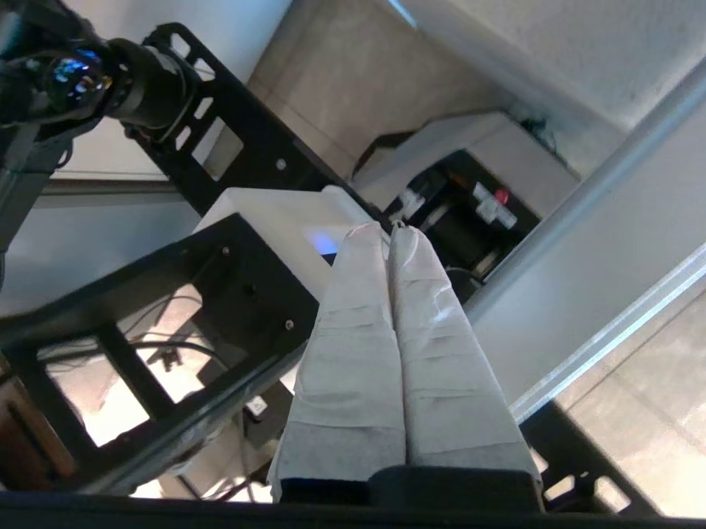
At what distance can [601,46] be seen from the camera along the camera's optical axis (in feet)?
1.182

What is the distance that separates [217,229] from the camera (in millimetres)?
271

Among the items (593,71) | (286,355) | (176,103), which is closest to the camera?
(286,355)

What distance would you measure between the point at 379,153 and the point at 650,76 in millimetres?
712

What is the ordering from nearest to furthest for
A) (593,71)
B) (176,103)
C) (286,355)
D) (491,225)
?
1. (286,355)
2. (593,71)
3. (176,103)
4. (491,225)

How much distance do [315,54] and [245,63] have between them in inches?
7.60

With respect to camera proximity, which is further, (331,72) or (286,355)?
(331,72)

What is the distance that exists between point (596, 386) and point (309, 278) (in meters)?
1.047

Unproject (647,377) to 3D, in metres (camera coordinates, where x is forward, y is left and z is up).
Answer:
(1.046, -0.641, -0.246)

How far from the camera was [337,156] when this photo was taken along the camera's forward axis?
1.307 metres

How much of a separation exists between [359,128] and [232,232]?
1048mm

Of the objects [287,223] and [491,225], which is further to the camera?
[491,225]

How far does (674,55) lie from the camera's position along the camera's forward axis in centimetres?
34.4

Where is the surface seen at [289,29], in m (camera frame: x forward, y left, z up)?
(1.292, 0.176, 0.645)

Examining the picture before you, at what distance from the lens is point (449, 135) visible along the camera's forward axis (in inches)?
38.02

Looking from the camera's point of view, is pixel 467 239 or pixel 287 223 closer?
pixel 287 223

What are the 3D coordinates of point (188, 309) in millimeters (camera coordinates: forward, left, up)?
(282, 99, -27)

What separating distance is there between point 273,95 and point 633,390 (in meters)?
1.182

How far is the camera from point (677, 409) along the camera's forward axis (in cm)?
102.9

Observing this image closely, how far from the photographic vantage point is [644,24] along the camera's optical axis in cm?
34.1

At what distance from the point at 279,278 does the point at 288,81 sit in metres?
1.186

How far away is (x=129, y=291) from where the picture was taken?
0.766 ft

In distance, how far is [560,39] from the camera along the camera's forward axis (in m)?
0.376
